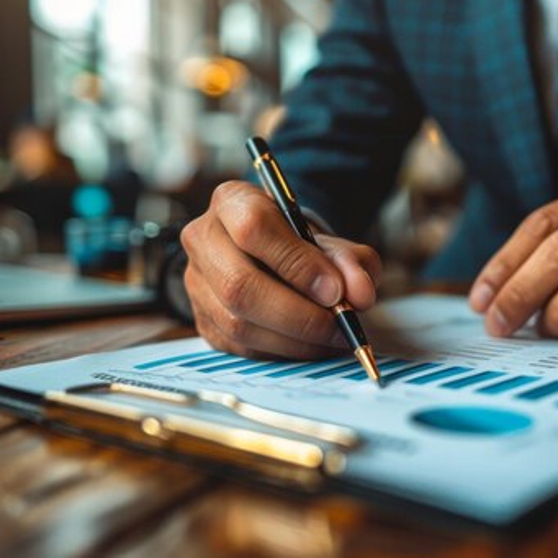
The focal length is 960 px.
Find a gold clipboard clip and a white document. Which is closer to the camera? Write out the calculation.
Gold clipboard clip: at (208, 436), depth ≈ 33.0 cm
White document: at (468, 395), depth ≈ 38.9 cm
Compare the depths: 33.0 < 38.9
Closer to the camera: gold clipboard clip
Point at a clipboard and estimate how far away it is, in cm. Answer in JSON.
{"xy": [390, 418], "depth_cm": 35.6}
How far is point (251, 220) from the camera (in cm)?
49.0
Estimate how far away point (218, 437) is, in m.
0.329
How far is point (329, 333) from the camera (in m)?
0.472
